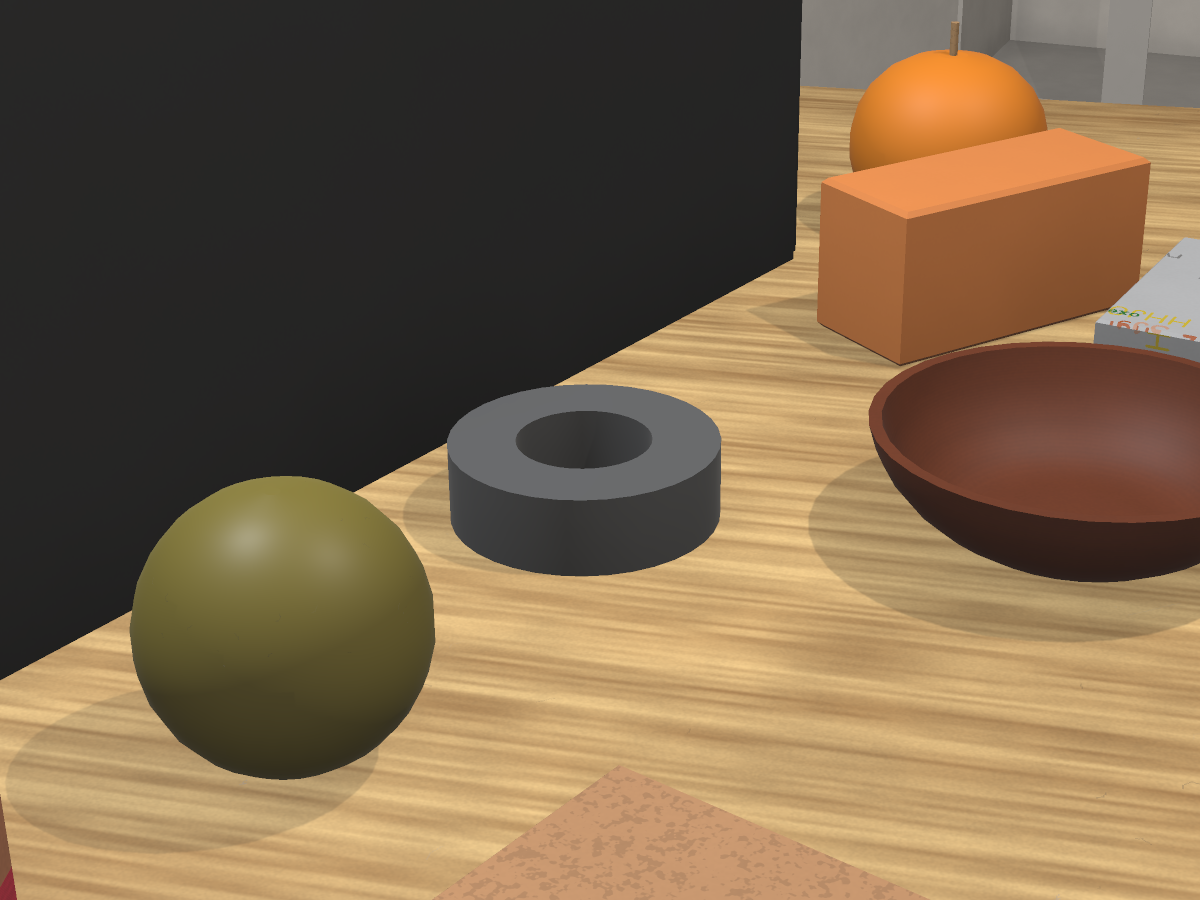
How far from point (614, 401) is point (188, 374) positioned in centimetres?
10.8

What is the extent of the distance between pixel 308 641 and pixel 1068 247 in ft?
0.993

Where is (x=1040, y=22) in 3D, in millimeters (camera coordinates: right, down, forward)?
(495, -480, 2401)

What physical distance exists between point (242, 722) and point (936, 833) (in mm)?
127

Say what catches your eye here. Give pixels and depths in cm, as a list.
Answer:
- block [979,243]: 58.0 cm
- bowl [1051,456]: 51.6 cm

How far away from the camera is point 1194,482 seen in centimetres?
49.9

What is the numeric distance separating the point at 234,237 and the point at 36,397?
0.060 m

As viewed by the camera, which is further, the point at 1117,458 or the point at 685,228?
the point at 685,228

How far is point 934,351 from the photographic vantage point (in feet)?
1.922

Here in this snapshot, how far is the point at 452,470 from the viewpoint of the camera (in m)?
0.490

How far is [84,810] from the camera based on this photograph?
398mm

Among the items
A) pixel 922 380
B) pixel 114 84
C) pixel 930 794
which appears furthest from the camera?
pixel 922 380

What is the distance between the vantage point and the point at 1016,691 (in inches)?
16.98

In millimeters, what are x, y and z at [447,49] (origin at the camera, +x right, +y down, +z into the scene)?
(-36, -95, 505)

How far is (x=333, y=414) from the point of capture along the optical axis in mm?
504

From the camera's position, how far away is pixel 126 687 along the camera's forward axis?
17.22 inches

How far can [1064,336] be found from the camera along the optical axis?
601 mm

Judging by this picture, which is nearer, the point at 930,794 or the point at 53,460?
the point at 930,794
